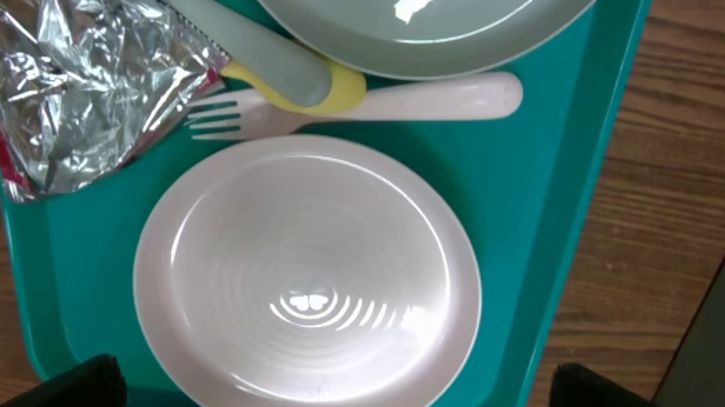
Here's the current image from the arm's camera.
Q1. the fork @ (479, 97) relative to the jaws, all three axes please
Use cm.
A1. right 6.7 cm; up 3.2 cm; forward 14.5 cm

